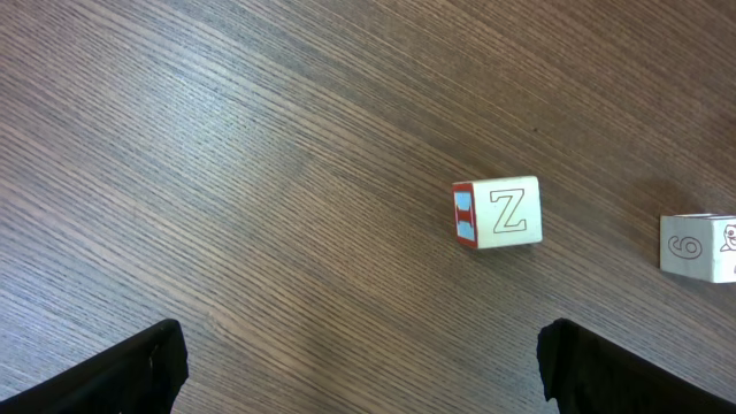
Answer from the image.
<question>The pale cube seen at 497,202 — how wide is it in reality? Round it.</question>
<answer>The pale cube seen at 497,202: about 0.04 m.</answer>
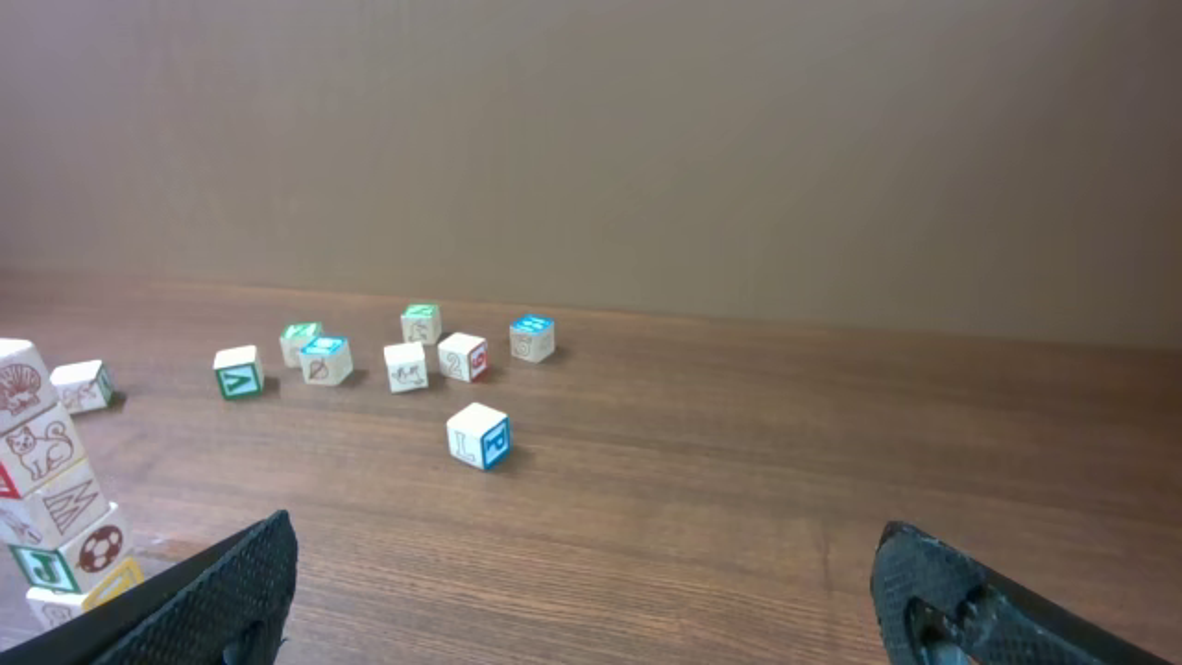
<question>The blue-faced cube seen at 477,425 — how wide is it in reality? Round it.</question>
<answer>The blue-faced cube seen at 477,425: about 0.04 m.</answer>
